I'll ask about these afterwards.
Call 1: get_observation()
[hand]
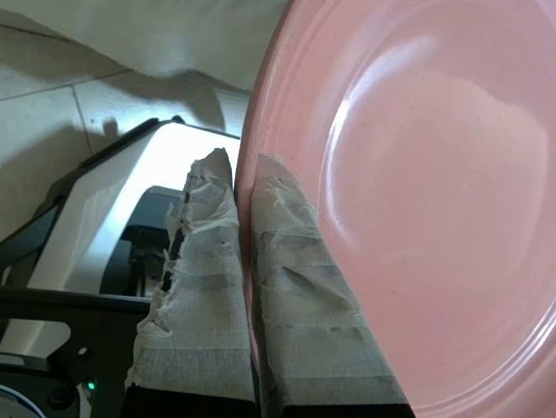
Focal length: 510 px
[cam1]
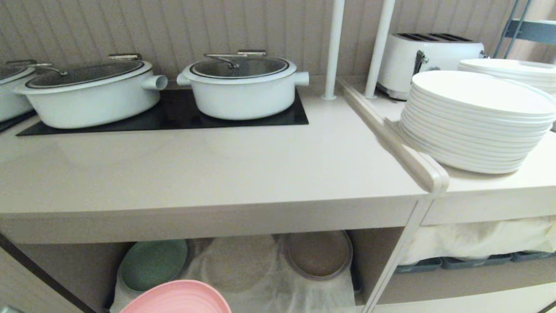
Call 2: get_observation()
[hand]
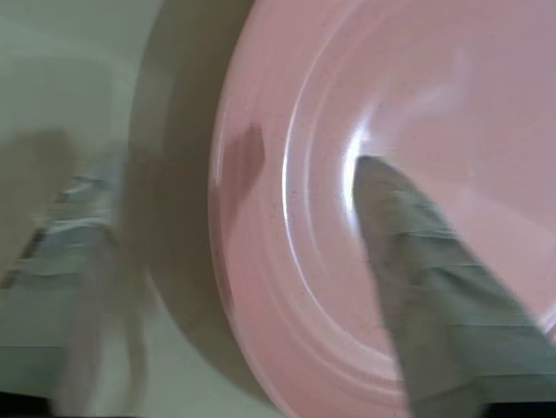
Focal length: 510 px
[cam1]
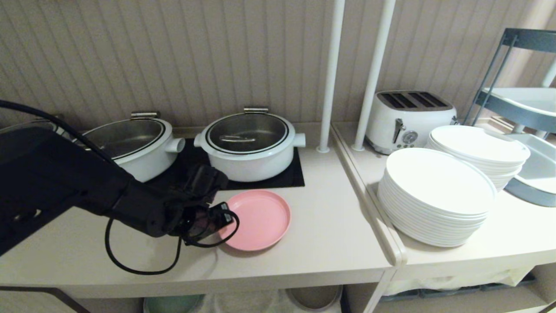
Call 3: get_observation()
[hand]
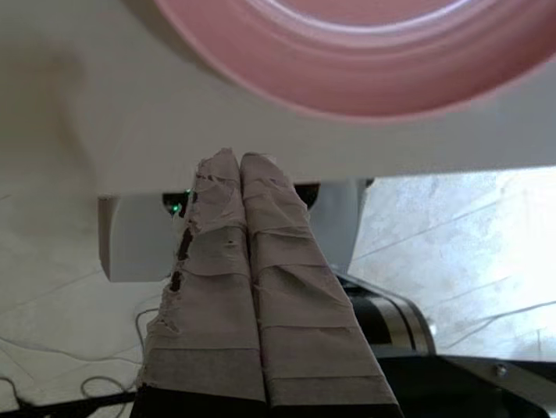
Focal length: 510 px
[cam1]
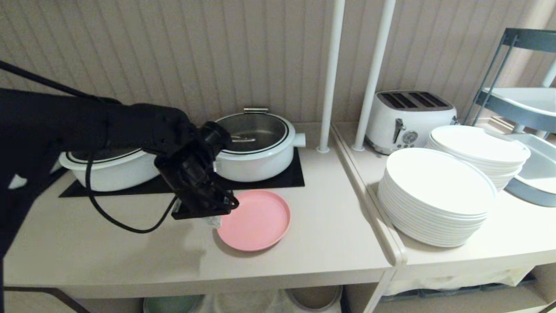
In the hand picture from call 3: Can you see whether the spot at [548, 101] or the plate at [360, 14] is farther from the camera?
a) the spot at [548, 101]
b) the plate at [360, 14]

a) the spot at [548, 101]

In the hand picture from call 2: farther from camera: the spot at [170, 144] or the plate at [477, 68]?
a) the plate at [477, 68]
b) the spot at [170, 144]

a) the plate at [477, 68]

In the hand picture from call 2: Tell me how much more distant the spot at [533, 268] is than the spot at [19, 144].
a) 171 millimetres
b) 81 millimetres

b) 81 millimetres

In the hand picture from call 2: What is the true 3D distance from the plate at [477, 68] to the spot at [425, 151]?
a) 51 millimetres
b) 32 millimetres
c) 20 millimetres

b) 32 millimetres

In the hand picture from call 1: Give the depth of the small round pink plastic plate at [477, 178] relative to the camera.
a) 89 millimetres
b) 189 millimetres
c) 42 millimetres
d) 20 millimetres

b) 189 millimetres

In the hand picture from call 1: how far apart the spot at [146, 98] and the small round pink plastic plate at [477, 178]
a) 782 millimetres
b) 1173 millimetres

a) 782 millimetres

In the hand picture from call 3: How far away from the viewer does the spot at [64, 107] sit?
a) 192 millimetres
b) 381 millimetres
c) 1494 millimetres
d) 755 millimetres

a) 192 millimetres

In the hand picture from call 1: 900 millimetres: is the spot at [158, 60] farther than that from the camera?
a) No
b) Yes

a) No

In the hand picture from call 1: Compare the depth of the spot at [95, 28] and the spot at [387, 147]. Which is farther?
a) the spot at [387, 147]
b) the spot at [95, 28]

b) the spot at [95, 28]

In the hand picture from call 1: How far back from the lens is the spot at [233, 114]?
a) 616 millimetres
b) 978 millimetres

b) 978 millimetres

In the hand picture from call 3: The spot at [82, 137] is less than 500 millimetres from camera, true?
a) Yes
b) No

a) Yes

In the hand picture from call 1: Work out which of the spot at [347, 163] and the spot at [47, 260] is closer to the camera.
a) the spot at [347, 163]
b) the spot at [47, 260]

a) the spot at [347, 163]

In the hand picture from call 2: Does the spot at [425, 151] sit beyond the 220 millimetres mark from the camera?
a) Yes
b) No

b) No

